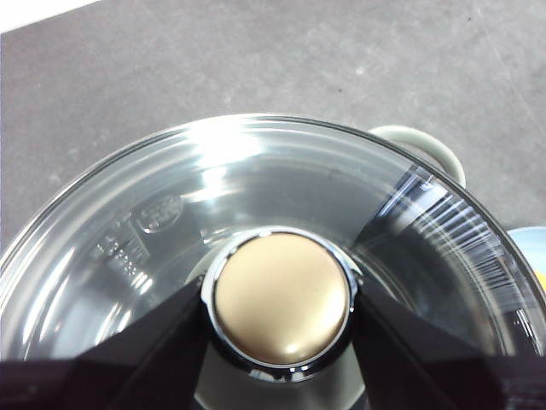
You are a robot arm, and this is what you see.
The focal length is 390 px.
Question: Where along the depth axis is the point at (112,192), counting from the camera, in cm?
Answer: 19.9

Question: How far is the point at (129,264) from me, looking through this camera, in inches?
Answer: 7.7

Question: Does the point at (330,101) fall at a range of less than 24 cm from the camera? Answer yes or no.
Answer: no

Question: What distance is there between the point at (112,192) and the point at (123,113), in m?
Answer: 0.229

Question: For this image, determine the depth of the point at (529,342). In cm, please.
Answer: 17.1

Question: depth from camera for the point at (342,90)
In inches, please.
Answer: 16.9

